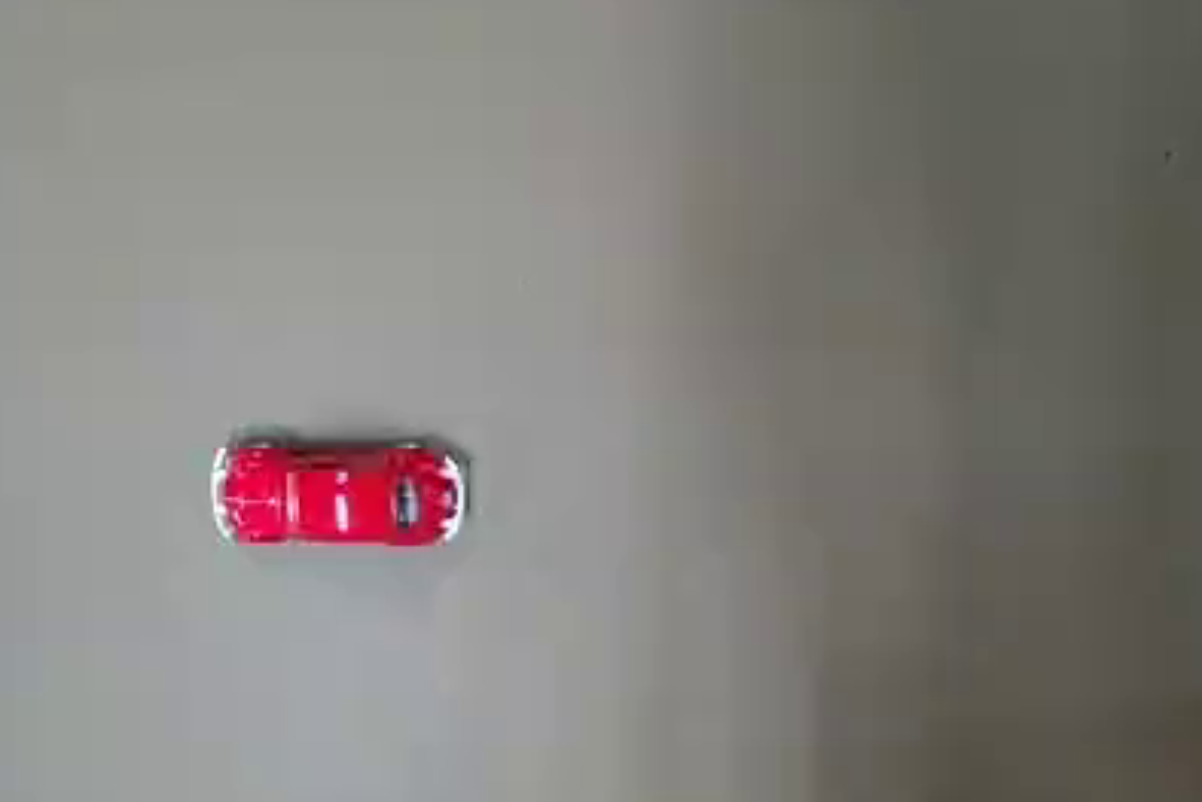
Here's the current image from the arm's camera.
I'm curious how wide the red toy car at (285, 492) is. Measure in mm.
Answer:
~44 mm
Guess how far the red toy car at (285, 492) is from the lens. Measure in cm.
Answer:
~54 cm
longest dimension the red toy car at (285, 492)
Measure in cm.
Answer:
~12 cm
